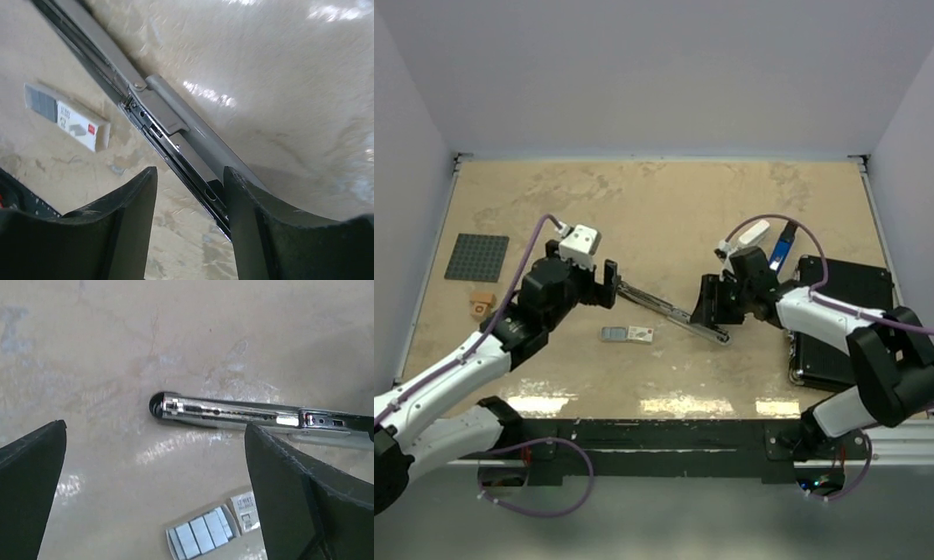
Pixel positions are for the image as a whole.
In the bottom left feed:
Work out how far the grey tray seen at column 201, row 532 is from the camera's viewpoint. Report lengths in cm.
About 27.3 centimetres from the camera.
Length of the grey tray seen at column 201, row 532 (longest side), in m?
0.061 metres, roughly.
